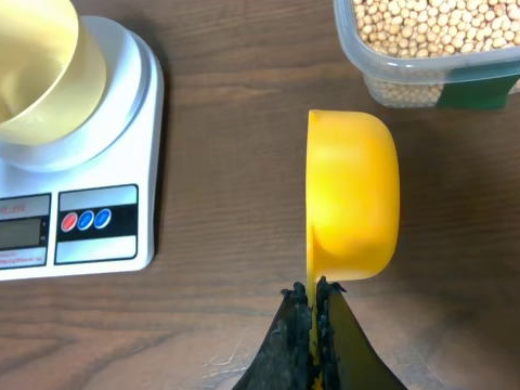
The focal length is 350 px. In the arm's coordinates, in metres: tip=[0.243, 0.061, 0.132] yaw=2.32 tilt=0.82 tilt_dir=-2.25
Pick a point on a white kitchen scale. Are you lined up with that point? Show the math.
White kitchen scale: at (62, 210)
Spot straight below the gripper: (335, 328)
Error right in the picture ≈ -0.204 m
Error up in the picture ≈ 0.080 m
Picture right, in the arm's axes = (cos(yaw), sin(yaw)) = (cos(2.32), sin(2.32)) = (-0.681, 0.732)
Picture up, in the arm's axes = (-sin(yaw), cos(yaw)) = (-0.732, -0.681)
Move = error right × picture right + error up × picture up = -0.204 × (-0.681, 0.732) + 0.080 × (-0.732, -0.681) = (0.080, -0.204) m
Target = tip + move = (0.243, 0.061) + (0.080, -0.204) = (0.323, -0.143) m
Distance to move = √(0.080² + (-0.204)²) = 0.219 m
Lined up (within 0.02 m)? 0.219 ≥ 0.02, so no
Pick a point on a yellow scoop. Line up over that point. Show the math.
Yellow scoop: at (33, 68)
Spot straight below the gripper: (335, 328)
Error right in the picture ≈ -0.235 m
Error up in the picture ≈ 0.190 m
Picture right, in the arm's axes = (cos(yaw), sin(yaw)) = (cos(2.32), sin(2.32)) = (-0.681, 0.732)
Picture up, in the arm's axes = (-sin(yaw), cos(yaw)) = (-0.732, -0.681)
Move = error right × picture right + error up × picture up = -0.235 × (-0.681, 0.732) + 0.190 × (-0.732, -0.681) = (0.021, -0.301) m
Target = tip + move = (0.243, 0.061) + (0.021, -0.301) = (0.264, -0.240) m
Distance to move = √(0.021² + (-0.301)²) = 0.302 m
Lined up to begin with (within 0.02 m)? 0.302 ≥ 0.02, so no
